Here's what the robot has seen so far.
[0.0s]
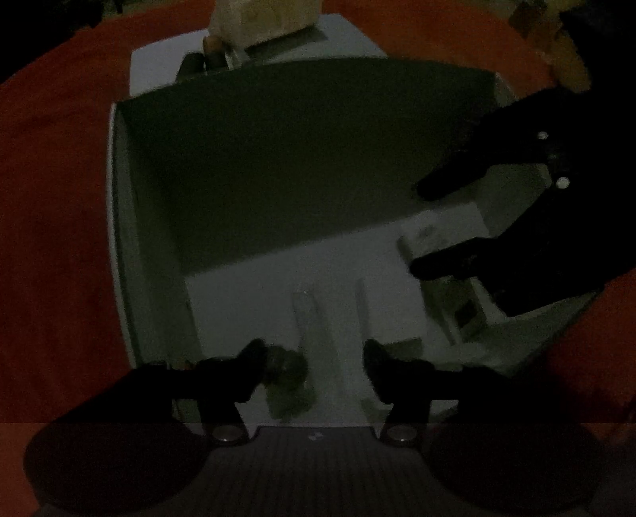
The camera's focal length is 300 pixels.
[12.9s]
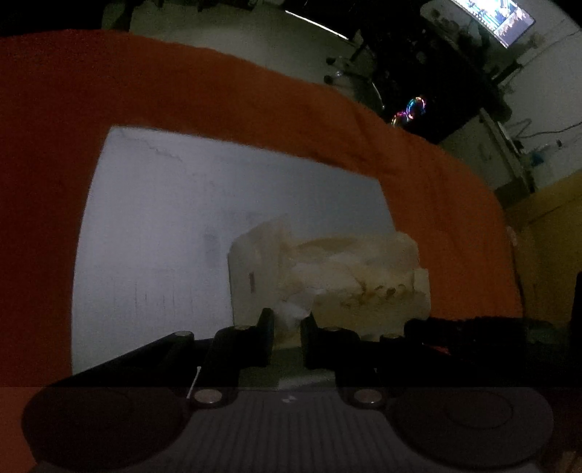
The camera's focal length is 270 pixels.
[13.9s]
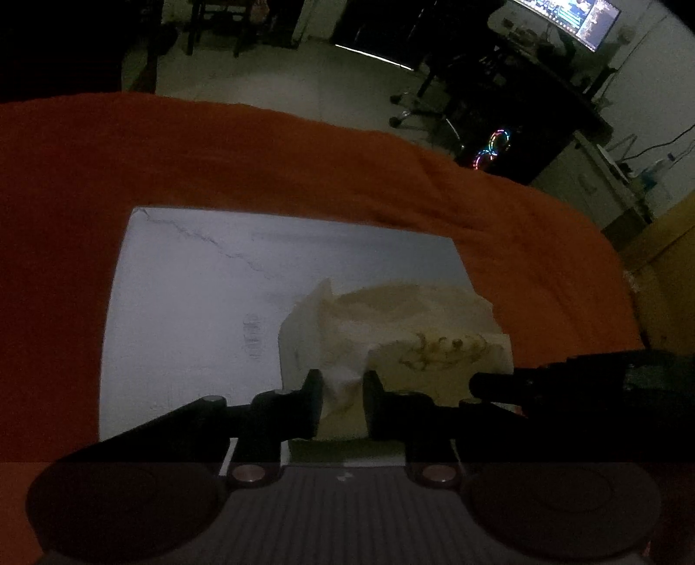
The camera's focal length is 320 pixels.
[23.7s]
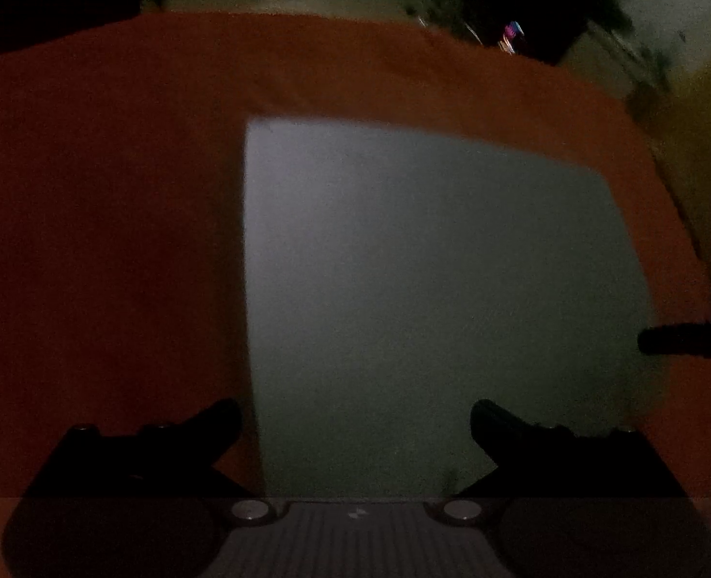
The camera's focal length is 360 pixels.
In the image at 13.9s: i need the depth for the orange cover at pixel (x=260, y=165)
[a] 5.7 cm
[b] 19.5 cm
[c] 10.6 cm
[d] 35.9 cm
[d] 35.9 cm
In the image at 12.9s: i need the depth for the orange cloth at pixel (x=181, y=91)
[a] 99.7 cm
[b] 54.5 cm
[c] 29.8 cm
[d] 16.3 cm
[c] 29.8 cm
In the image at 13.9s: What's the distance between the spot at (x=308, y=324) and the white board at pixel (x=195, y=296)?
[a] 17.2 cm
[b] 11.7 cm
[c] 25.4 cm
[b] 11.7 cm
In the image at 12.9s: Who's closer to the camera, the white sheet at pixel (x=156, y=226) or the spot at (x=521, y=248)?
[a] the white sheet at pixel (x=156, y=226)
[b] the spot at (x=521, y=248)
[a] the white sheet at pixel (x=156, y=226)
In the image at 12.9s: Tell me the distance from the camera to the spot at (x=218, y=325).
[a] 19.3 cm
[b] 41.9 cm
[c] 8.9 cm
[a] 19.3 cm
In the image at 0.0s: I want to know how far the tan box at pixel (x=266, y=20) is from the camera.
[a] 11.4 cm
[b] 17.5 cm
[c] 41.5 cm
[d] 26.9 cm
[d] 26.9 cm
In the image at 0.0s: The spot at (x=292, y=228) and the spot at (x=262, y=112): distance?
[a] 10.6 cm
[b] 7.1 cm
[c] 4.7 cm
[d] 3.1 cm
[a] 10.6 cm
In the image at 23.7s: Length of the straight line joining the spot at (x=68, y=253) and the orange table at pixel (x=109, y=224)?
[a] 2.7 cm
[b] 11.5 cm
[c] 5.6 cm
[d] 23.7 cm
[c] 5.6 cm
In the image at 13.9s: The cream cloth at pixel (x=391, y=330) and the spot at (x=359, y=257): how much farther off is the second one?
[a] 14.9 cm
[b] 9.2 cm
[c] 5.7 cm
[a] 14.9 cm
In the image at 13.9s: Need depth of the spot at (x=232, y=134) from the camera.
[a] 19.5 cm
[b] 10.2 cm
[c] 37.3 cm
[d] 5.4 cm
[c] 37.3 cm
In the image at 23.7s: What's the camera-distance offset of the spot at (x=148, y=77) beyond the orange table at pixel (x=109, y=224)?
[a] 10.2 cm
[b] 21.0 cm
[a] 10.2 cm
